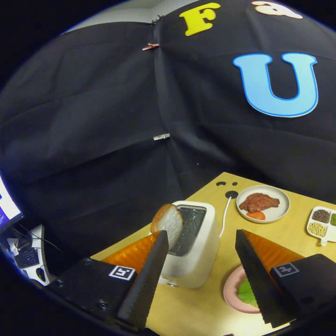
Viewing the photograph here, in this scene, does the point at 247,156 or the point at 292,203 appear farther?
the point at 247,156

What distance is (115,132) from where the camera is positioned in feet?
2.42

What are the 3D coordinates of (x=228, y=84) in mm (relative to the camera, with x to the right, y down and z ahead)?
(224, -403, 509)

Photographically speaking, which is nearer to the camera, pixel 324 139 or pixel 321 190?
pixel 324 139

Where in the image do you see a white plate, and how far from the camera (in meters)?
[273, 215], 0.391 meters

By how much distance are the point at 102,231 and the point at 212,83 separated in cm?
106.1

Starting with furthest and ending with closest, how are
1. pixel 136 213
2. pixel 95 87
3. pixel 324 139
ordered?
pixel 136 213
pixel 95 87
pixel 324 139

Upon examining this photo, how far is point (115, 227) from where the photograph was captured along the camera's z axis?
32.46 inches

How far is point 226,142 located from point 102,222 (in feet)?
2.74

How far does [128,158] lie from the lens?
2.676ft

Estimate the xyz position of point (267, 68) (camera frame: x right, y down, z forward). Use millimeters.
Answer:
(311, -415, 335)

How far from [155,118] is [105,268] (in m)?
0.87

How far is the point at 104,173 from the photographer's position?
2.476 ft

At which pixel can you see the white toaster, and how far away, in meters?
[193, 254], 0.219 meters

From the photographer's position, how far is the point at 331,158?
0.29 m

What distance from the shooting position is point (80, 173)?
0.69 m

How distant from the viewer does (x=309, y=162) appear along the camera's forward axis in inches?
15.05

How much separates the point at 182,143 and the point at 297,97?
676mm

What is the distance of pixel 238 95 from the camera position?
1.658 ft

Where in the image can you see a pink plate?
[231,291]
